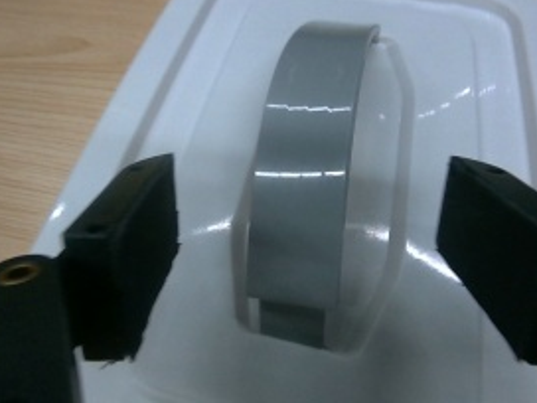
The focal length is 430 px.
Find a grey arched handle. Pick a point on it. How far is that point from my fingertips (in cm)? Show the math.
Where the fingertips would meet: pixel (299, 190), depth ≈ 11.2 cm
Grey arched handle: pixel (305, 139), depth ≈ 11.3 cm
Ahead = object depth − fingertip depth = 11.3 − 11.2 = 0.1 cm
Right of the fingertips ≈ 0.1 cm
Down from the fingertips ≈ -1.3 cm
Total distance = √(ahead² + right² + down²) = √(0.1² + 0.1² + (-1.3)²) = 1.3 cm
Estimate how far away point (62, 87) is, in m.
0.182
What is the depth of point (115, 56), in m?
0.191
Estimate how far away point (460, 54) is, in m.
0.187
